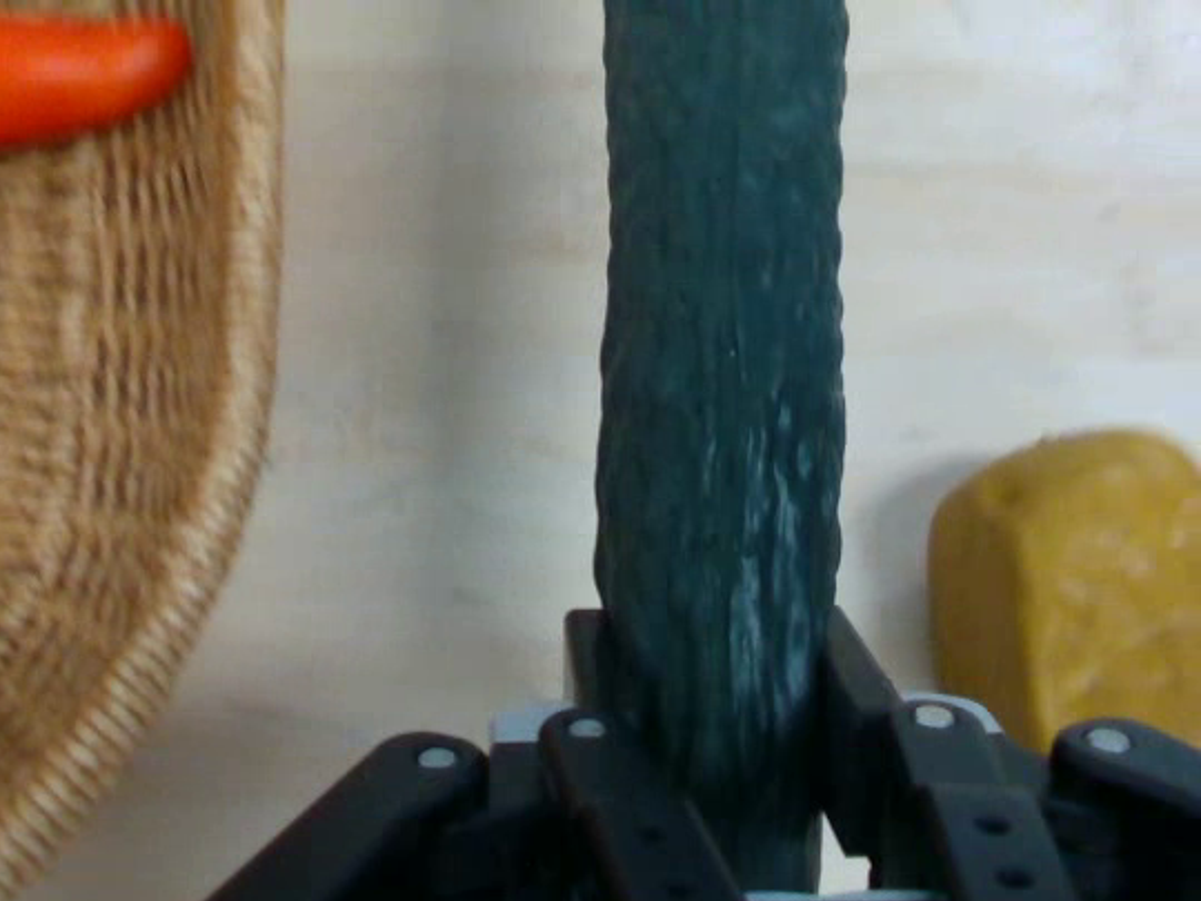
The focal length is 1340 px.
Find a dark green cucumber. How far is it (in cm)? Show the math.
Location: (723, 401)
Endpoints: (602, 441), (844, 445)
Span in the image = √((844 − 602)² + (445 − 441)²) = 242 px
True span ≈ 3.1 cm
Distance = focal length × true span ÷ span in the image = 1340 × 3.1 ÷ 242 = 17.2 cm
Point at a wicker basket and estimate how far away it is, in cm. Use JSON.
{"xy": [27, 343], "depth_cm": 28.7}
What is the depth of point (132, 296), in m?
0.287
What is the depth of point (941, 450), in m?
0.303
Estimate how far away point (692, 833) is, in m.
0.121
